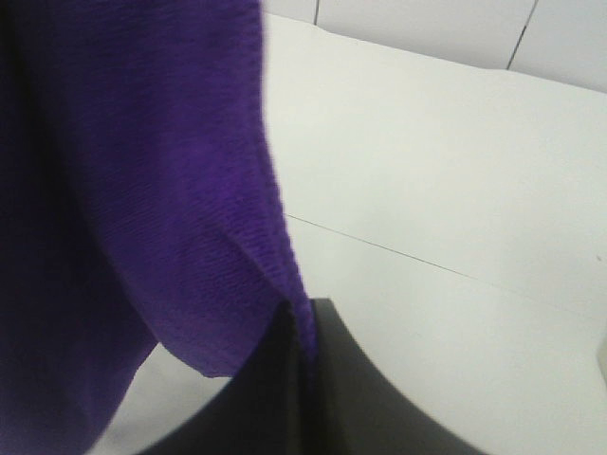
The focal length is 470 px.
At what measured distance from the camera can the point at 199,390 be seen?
0.358 meters

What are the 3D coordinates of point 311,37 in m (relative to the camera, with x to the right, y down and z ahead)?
(0.013, -0.287, 0.786)

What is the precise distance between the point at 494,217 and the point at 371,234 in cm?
14.3

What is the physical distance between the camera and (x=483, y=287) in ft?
1.469

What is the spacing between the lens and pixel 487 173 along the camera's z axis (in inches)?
22.33

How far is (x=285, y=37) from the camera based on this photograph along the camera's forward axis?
77.6cm

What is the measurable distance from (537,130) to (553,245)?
0.222m

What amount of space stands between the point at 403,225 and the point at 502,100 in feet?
1.080

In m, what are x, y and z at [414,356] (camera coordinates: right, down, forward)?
(0.090, 0.119, 0.388)

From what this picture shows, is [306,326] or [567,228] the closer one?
[306,326]

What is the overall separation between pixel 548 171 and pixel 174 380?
0.489m

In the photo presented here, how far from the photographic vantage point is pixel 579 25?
2.146 feet

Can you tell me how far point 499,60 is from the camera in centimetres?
72.2

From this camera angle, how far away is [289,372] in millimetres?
83

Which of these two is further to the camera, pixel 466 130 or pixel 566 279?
pixel 466 130

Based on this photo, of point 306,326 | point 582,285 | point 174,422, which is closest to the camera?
point 306,326

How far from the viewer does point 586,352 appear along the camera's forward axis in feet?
1.349
